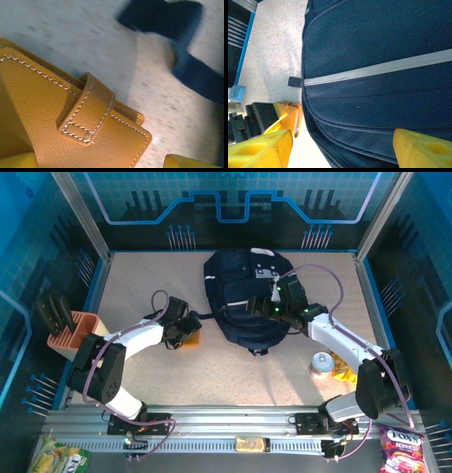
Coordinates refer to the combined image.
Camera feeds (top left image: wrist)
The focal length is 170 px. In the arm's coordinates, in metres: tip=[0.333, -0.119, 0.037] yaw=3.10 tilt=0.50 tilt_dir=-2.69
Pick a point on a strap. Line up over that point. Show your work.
Strap: pixel (199, 68)
Where the gripper would land: (93, 155)
Error right in the image ≈ 0.104 m
Error up in the image ≈ 0.050 m
Image right, in the arm's axes = (cos(yaw), sin(yaw)) = (cos(3.10), sin(3.10)) = (-0.999, 0.042)
Image up, in the arm's axes = (-sin(yaw), cos(yaw)) = (-0.042, -0.999)
Move = error right × image right + error up × image up = 0.104 × (-0.999, 0.042) + 0.050 × (-0.042, -0.999) = (-0.106, -0.046) m
Goal = tip + move = (0.333, -0.119) + (-0.106, -0.046) = (0.227, -0.165) m
Distance to move = √((-0.106)² + (-0.046)²) = 0.116 m
Lined up before moving (within 0.02 m)? 0.116 ≥ 0.02, so no
